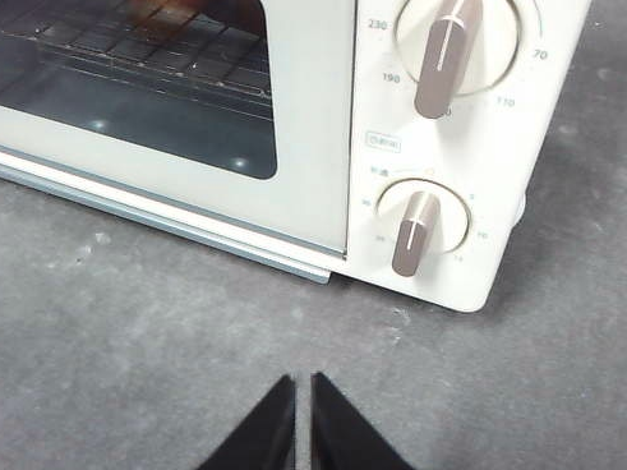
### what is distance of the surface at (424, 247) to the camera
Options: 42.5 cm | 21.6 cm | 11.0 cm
21.6 cm

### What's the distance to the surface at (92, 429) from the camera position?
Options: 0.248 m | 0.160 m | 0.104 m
0.248 m

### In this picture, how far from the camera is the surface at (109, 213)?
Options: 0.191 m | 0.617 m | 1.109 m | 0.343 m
0.343 m

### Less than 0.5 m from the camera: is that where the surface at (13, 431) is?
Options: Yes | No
Yes

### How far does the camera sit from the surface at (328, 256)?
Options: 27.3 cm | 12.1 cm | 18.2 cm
27.3 cm

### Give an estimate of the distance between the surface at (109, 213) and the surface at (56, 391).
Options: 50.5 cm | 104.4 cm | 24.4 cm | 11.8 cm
11.8 cm

